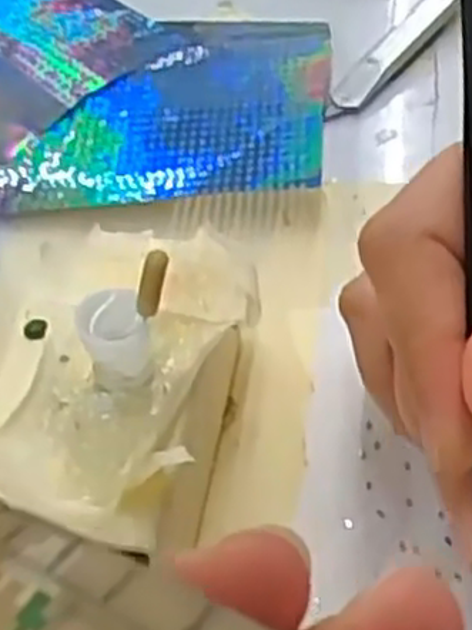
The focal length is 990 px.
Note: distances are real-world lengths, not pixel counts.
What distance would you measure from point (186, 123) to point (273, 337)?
0.08m

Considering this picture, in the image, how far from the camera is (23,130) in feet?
1.01

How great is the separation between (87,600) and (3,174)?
245 mm

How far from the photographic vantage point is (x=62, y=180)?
290mm

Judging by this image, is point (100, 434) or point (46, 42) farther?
point (46, 42)

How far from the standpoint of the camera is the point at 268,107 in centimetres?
29.9

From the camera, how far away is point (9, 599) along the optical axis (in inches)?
2.91

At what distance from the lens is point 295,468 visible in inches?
8.88

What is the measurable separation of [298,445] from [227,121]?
0.11m

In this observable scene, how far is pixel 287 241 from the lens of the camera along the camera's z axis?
27.5 cm

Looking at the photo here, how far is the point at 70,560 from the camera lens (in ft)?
0.24

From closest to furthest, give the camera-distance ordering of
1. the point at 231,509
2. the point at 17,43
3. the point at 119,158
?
the point at 231,509 < the point at 119,158 < the point at 17,43

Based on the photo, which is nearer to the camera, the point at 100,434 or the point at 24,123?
the point at 100,434

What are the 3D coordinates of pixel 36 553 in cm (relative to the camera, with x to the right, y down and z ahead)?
(-1.5, 1.8, 7.7)

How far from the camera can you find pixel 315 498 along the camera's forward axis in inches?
8.62

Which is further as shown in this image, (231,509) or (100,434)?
(231,509)

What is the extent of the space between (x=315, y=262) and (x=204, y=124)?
60 mm

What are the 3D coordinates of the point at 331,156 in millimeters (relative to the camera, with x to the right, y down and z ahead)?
(29, -47, 295)

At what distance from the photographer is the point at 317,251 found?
0.27 metres

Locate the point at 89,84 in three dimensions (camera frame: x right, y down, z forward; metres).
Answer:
(-0.045, -0.072, 0.319)

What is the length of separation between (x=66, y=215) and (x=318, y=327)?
0.263 ft

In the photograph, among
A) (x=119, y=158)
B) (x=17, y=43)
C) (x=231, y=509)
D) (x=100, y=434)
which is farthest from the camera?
(x=17, y=43)

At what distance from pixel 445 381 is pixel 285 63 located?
17.5cm
